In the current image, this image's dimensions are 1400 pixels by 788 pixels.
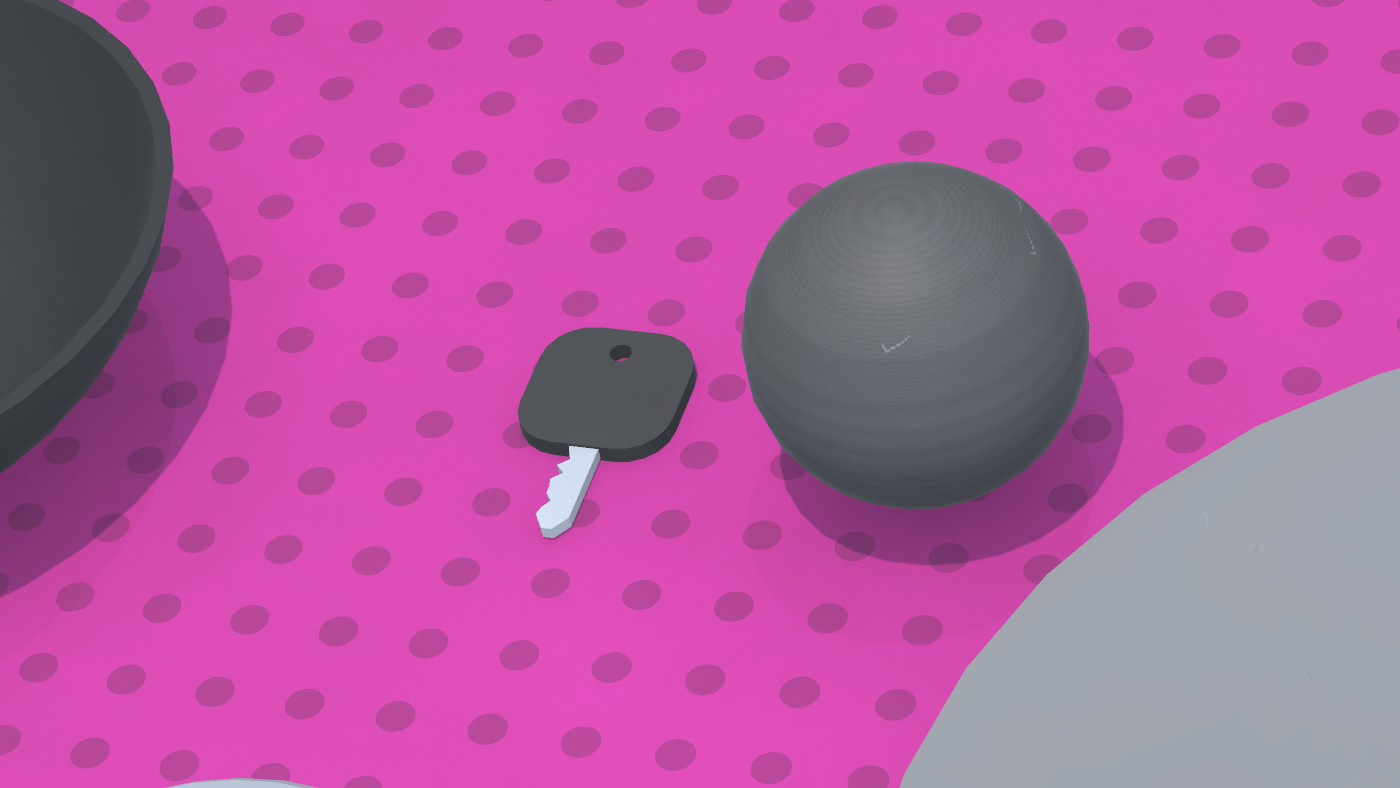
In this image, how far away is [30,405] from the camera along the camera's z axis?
0.802 meters

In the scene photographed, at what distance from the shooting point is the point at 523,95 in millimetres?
896

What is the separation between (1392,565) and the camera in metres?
0.765

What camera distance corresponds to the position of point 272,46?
36.13 inches

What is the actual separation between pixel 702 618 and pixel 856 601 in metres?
0.025

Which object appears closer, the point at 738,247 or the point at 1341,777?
the point at 1341,777

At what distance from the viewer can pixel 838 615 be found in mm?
793

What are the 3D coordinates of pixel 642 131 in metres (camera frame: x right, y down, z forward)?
(-0.010, -0.048, 0.884)

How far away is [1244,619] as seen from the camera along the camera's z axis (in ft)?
2.493

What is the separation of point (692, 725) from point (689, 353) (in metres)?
0.082

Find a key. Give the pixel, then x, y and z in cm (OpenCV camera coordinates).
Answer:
(602,407), at (-1.7, 0.2, 83.1)

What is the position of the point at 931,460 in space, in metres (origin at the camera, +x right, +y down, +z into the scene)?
(0.037, 0.011, 0.775)

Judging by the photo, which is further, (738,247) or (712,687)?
(738,247)

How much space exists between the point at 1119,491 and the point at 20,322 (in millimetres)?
203

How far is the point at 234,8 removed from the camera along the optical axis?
0.927 meters

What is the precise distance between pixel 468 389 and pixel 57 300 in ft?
0.259

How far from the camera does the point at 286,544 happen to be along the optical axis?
0.824 meters

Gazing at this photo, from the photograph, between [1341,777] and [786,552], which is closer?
[1341,777]
